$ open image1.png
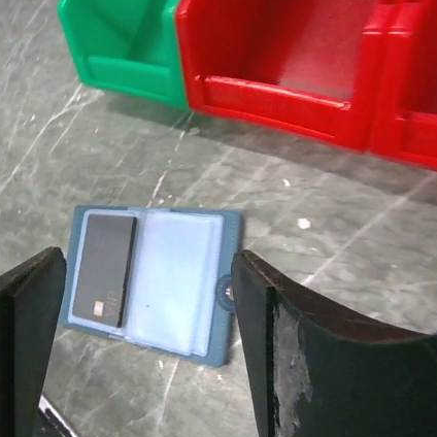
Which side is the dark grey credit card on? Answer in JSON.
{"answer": "left"}

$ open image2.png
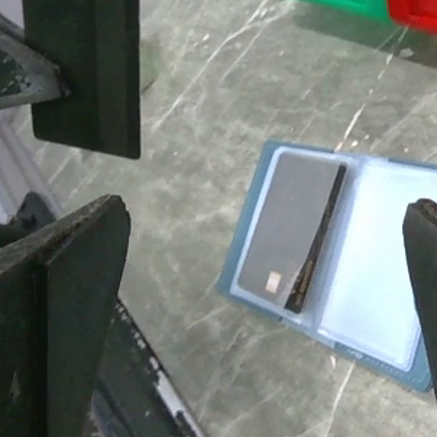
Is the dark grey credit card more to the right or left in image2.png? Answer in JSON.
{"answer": "right"}

